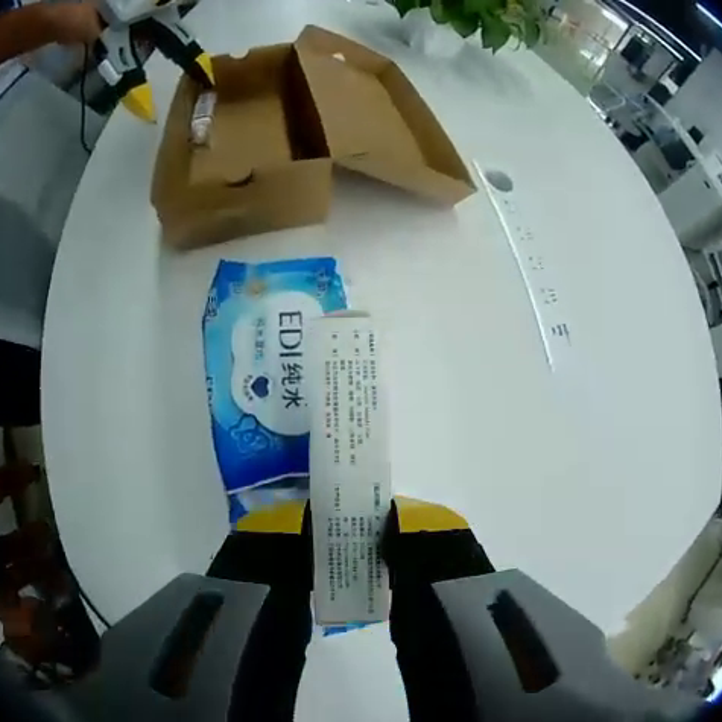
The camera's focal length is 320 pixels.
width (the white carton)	26 mm
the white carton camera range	110 mm
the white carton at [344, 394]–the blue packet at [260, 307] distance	158 mm
